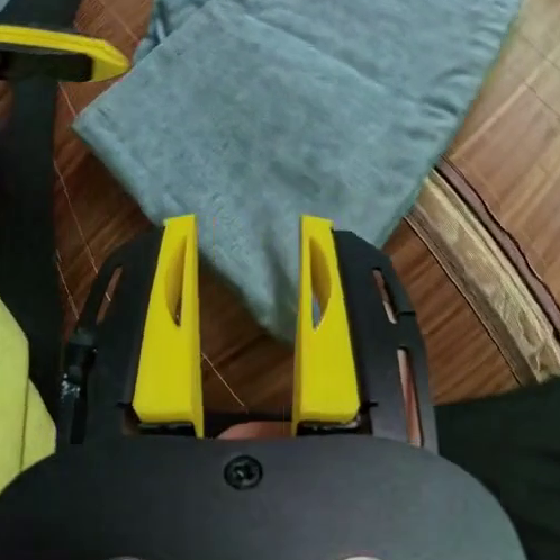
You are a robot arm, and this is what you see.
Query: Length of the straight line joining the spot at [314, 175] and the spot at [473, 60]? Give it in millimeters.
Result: Straight line: 224 millimetres.
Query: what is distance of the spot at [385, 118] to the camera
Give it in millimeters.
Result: Estimated at 261 millimetres.
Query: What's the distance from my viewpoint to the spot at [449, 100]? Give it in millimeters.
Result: About 250 millimetres from the camera.
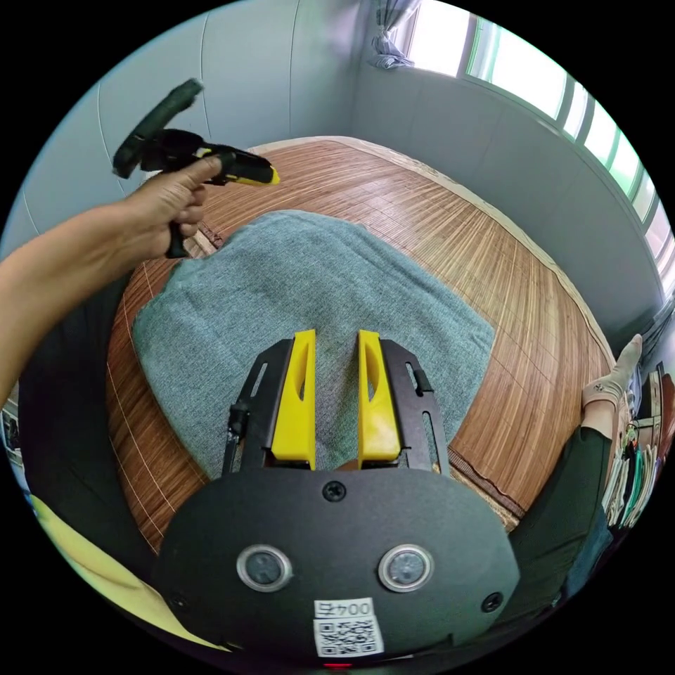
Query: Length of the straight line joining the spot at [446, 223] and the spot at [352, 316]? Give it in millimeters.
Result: Straight line: 402 millimetres.
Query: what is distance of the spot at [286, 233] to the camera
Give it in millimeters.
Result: Estimated at 239 millimetres.
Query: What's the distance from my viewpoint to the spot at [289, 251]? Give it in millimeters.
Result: About 227 millimetres from the camera.
